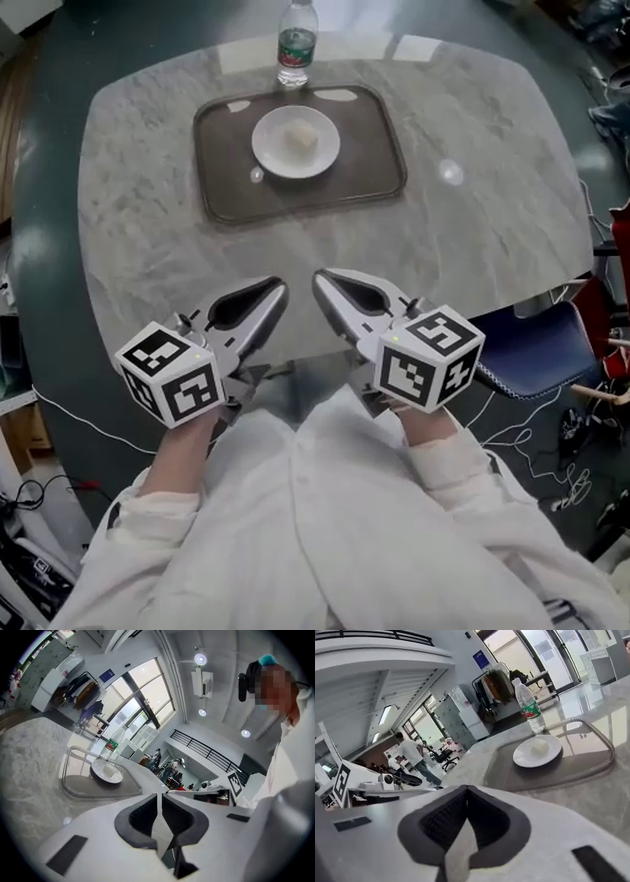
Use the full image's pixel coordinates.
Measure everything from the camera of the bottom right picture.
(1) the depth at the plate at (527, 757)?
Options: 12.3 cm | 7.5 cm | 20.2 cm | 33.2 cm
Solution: 33.2 cm
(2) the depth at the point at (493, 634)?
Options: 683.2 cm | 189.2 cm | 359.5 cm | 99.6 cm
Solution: 189.2 cm
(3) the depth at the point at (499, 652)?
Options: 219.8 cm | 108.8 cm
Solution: 219.8 cm
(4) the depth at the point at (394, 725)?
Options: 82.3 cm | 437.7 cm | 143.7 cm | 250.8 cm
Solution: 437.7 cm
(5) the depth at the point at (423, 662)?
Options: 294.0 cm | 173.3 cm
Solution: 173.3 cm
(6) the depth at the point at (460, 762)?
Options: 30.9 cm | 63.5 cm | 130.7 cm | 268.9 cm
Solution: 63.5 cm
